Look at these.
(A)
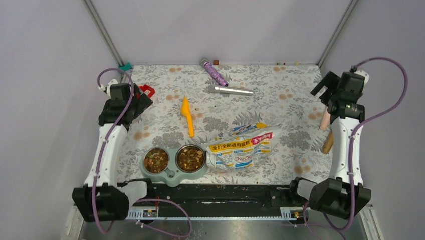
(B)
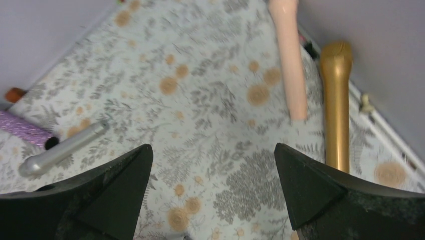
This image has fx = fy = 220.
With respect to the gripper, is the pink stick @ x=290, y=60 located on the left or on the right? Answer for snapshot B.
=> right
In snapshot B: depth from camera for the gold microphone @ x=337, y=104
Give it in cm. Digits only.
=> 32.9
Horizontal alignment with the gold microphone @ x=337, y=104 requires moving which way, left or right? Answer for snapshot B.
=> right
